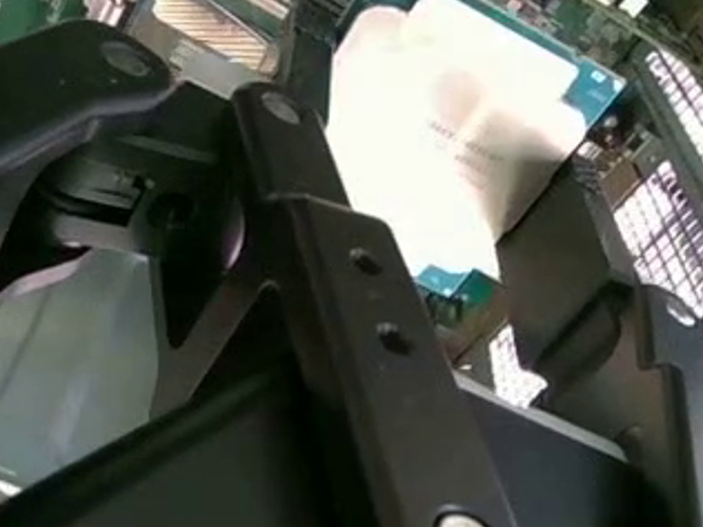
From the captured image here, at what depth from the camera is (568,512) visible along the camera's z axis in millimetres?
84

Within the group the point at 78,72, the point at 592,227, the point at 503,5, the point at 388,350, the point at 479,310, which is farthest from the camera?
the point at 479,310

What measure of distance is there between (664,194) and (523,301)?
19.3 centimetres

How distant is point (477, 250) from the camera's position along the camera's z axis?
15.9cm

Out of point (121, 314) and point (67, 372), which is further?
point (121, 314)

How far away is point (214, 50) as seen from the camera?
0.338m

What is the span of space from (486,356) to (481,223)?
232 mm

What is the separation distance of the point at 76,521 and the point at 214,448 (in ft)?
0.044

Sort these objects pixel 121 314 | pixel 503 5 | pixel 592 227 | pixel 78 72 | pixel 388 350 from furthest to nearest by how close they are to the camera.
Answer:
pixel 121 314, pixel 503 5, pixel 592 227, pixel 78 72, pixel 388 350

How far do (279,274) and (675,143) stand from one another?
0.768ft

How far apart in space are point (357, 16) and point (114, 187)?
0.049 meters

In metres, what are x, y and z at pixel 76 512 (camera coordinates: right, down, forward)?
(-0.019, 0.017, 0.062)

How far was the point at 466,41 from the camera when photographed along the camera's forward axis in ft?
0.446

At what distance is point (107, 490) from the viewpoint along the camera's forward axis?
65 mm

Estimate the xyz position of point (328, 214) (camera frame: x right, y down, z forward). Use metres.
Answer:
(-0.002, -0.005, 0.093)

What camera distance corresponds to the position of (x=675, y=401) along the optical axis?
0.322 feet

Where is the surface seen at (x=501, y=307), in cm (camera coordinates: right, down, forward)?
(6.5, 1.9, 38.3)

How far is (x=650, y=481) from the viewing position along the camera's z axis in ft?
0.299

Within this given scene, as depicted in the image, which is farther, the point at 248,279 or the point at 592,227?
the point at 592,227

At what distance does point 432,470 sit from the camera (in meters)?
0.071

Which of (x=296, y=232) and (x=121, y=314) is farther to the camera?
(x=121, y=314)

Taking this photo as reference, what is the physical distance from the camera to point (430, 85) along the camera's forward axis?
0.453 ft
